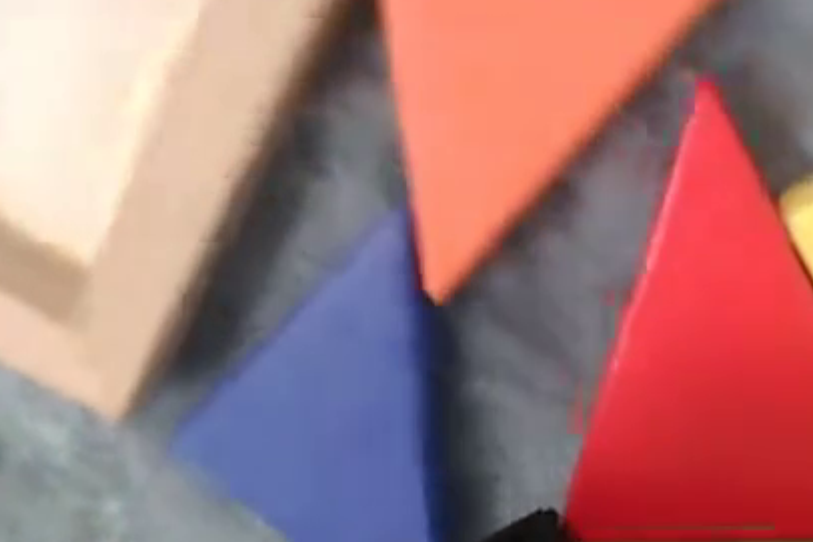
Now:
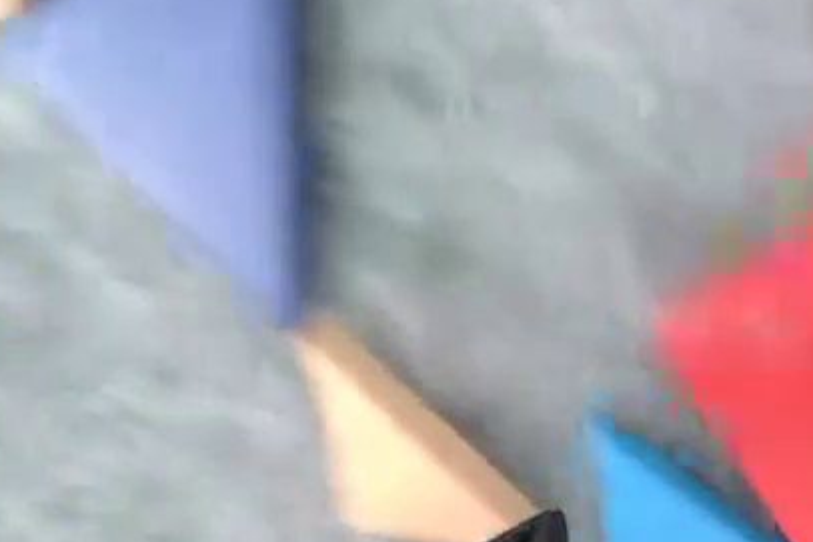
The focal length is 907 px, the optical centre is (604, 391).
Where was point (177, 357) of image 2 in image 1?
out of view
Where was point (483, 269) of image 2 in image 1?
out of view
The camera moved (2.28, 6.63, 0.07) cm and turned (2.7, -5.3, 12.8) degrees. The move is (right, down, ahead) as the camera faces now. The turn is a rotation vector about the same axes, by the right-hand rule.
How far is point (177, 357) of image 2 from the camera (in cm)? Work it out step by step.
In image 1: out of view, so can't triangulate
Depth ≈ 14.3 cm
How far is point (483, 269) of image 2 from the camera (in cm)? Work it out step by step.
In image 1: out of view, so can't triangulate
Depth ≈ 13.4 cm
